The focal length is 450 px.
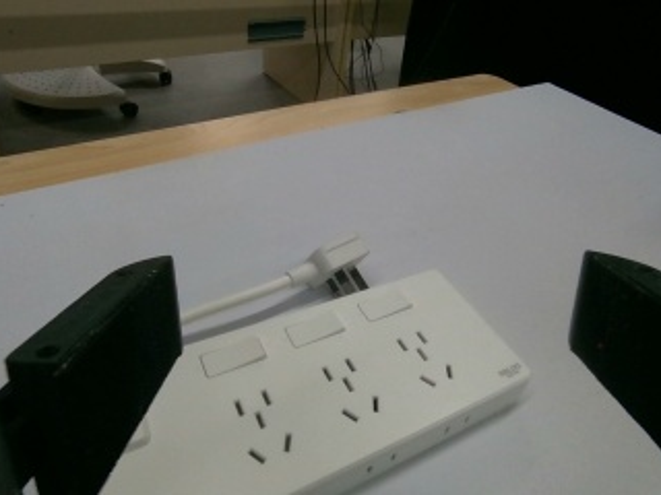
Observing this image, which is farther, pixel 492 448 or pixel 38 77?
pixel 38 77

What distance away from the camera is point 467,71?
1.375 meters

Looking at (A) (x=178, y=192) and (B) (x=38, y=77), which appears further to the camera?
(B) (x=38, y=77)

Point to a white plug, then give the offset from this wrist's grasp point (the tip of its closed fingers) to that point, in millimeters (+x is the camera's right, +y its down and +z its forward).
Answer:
(339, 256), offset (-4, -2, 156)

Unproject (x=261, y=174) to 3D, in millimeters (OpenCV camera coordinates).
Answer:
(-59, -63, 385)

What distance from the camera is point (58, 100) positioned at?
1.546 m

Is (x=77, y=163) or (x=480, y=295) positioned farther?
(x=77, y=163)

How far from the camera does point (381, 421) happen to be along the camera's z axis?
0.658 feet

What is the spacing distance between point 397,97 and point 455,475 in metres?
0.491

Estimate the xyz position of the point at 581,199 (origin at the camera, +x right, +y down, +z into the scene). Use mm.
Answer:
(233, -45, 415)

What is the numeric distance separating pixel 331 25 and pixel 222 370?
1608mm

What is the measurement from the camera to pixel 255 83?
6.628 feet

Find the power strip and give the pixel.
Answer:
[335,399]

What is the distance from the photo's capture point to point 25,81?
62.80 inches

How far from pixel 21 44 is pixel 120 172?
1.088 meters

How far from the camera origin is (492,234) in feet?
1.173

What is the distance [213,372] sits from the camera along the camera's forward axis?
8.20 inches

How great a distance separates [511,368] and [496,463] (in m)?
0.047

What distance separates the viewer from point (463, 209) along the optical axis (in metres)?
0.379
